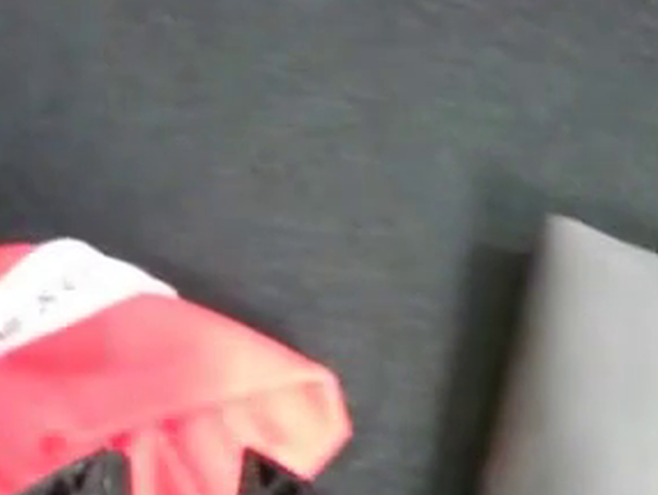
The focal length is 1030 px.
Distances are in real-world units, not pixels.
spatial distance the spot at (88, 90) to the spot at (215, 473): 6 centimeters
further back: the spot at (325, 272) or the spot at (215, 473): the spot at (325, 272)
viewer distance to the spot at (109, 12): 15 centimeters
